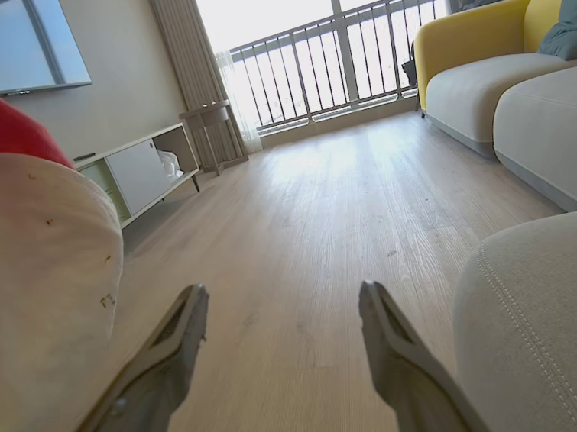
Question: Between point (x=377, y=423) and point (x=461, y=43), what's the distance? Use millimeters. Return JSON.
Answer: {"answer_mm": 2418}

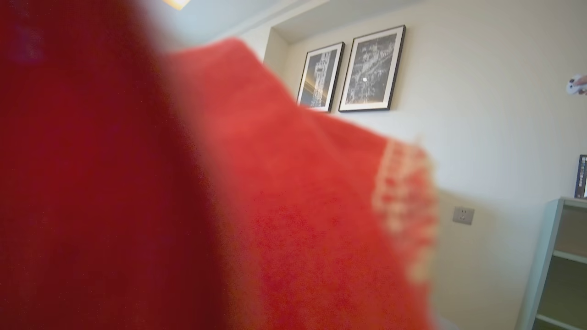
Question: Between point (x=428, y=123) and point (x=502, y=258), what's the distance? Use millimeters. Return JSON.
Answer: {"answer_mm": 750}

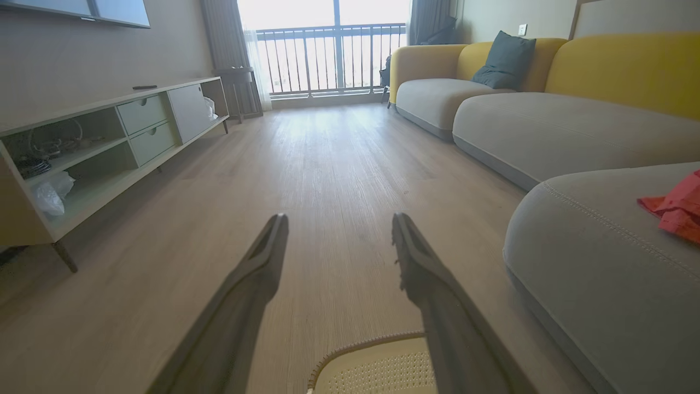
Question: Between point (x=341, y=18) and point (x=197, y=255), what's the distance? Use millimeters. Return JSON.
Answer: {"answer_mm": 3312}

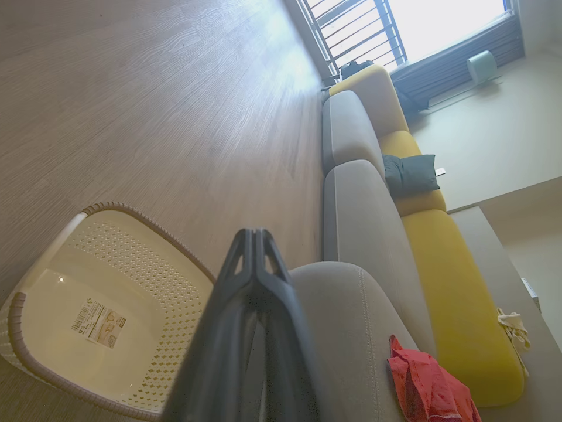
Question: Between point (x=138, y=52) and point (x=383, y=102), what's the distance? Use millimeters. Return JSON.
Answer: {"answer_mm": 2394}

